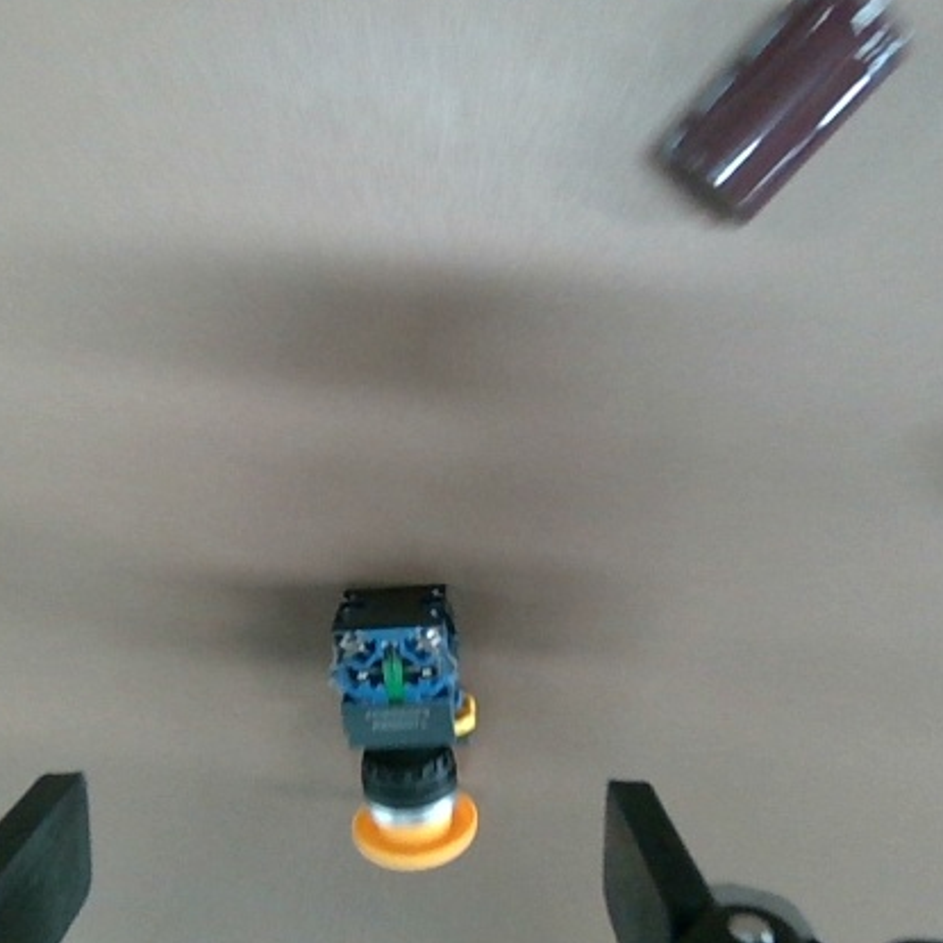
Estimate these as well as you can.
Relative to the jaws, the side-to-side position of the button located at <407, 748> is 10 millimeters right.
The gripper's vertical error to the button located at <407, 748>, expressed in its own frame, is 32 millimeters down.
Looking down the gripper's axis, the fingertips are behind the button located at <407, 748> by 95 millimeters.
